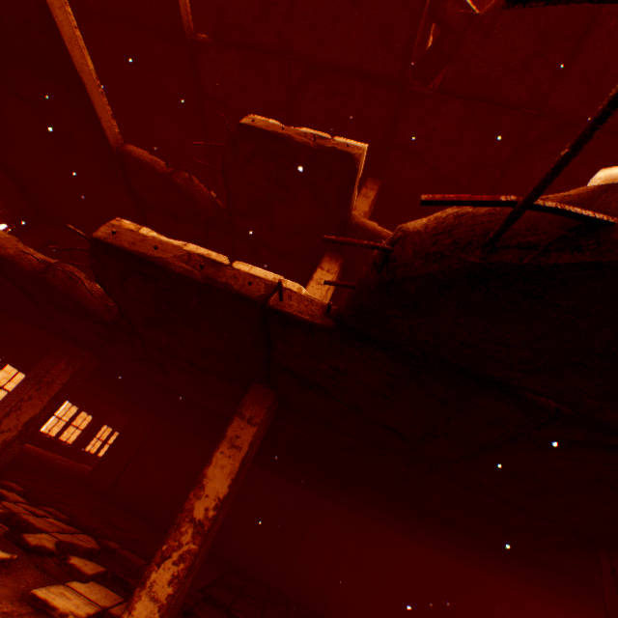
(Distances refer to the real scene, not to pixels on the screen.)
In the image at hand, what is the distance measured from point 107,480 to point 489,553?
1116 centimetres

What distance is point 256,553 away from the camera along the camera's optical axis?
9352 millimetres

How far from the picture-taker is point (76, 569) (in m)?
3.76

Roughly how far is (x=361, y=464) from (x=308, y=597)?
20.8ft

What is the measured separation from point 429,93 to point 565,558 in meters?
8.68

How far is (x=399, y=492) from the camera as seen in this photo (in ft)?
20.1

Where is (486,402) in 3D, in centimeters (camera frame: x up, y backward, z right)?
(-78, -257, 147)

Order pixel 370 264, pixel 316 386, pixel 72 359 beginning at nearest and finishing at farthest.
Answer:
pixel 370 264
pixel 316 386
pixel 72 359

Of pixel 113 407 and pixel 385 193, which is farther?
pixel 113 407

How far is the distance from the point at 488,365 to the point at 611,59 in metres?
6.25

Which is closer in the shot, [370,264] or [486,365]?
[370,264]

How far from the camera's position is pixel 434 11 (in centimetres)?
555

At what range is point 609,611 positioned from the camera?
142 inches

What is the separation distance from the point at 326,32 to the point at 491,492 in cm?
839

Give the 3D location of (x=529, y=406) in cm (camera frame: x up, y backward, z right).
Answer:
(-75, -240, 171)

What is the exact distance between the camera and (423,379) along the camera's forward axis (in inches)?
106

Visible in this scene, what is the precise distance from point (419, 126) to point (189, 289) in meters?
6.11

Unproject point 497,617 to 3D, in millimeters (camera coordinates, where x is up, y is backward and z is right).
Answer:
(-8869, -8883, 5427)

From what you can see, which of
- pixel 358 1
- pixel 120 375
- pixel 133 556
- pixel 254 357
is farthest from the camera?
pixel 120 375

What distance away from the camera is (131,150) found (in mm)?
6438

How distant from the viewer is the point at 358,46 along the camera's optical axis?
6.00 metres

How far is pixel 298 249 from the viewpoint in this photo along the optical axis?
6512mm

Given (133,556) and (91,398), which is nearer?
(133,556)
